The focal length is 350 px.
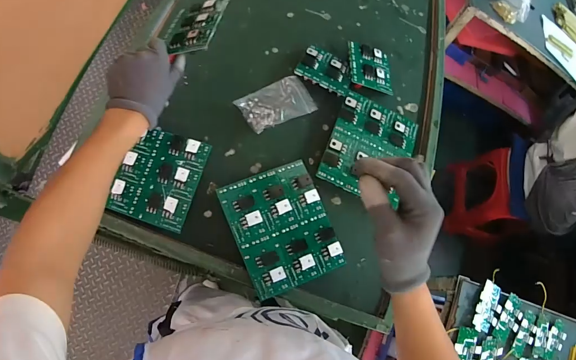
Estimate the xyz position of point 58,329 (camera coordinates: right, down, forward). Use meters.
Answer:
(-0.175, 0.115, 0.207)

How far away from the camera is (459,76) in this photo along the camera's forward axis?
4.553 ft

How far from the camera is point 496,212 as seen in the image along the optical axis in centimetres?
120.7

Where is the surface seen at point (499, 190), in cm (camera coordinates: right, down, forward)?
(85.2, 1.5, 119.8)

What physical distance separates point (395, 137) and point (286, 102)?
181mm

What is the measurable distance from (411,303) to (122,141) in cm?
35.4

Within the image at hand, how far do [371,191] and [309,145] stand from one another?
9.08 inches

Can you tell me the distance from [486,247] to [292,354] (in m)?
1.303

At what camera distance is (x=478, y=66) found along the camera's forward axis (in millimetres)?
1358

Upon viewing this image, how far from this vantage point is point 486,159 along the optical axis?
133.4 cm

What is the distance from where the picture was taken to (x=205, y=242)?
1.576 feet

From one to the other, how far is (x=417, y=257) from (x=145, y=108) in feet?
1.110

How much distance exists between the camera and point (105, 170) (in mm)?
335

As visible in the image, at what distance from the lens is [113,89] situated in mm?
375

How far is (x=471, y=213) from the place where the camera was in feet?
4.435

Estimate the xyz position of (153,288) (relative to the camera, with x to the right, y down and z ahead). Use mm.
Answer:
(-173, 142, 412)

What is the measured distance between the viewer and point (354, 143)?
52.4 cm

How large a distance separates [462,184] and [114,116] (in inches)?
58.77
